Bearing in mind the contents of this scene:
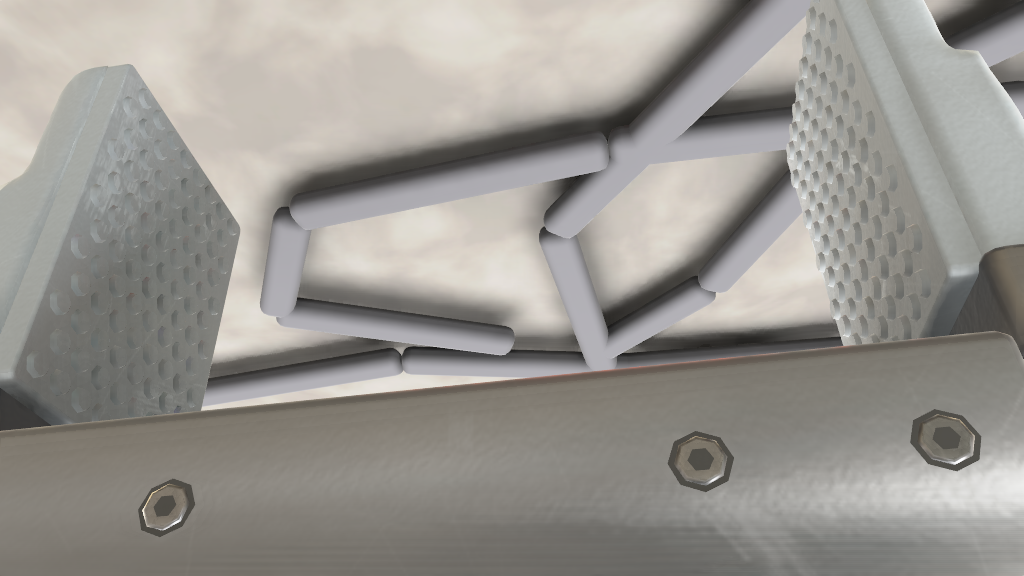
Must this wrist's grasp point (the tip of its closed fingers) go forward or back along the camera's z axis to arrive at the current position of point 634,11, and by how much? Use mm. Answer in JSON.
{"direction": "forward", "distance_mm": 152}

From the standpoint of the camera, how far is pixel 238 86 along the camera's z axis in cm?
30.3

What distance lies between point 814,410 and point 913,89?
0.150 feet

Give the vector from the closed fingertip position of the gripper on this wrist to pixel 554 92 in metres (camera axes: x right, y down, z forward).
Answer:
(0.020, -0.046, 0.180)

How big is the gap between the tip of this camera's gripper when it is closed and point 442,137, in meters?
0.201

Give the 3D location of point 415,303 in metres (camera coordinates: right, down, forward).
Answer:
(-0.048, 0.008, 0.415)

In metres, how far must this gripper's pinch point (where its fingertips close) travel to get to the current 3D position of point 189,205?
0.049

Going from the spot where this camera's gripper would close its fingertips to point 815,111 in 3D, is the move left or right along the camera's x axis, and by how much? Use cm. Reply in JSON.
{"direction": "right", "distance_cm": 4.6}

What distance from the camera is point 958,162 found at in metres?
0.083

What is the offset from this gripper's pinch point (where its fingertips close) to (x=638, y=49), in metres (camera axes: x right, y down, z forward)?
(0.049, -0.057, 0.165)

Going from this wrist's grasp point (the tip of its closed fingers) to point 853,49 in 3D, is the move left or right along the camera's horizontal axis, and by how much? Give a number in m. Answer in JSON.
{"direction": "right", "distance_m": 0.045}

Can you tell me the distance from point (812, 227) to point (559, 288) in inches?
10.02

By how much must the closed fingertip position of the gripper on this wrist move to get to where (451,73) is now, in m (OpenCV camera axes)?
(-0.017, -0.051, 0.172)

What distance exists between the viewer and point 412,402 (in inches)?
2.76

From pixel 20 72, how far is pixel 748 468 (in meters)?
0.316

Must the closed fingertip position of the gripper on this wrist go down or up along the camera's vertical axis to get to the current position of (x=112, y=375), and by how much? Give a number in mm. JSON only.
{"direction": "down", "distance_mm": 38}

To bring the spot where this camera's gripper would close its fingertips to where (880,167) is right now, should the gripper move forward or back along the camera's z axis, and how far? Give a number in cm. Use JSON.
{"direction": "back", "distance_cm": 3.6}

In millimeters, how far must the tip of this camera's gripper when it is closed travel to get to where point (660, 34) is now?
180

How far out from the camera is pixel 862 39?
0.319 feet

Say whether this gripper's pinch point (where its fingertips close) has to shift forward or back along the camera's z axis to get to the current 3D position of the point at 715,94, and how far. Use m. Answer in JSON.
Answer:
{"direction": "forward", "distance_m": 0.156}
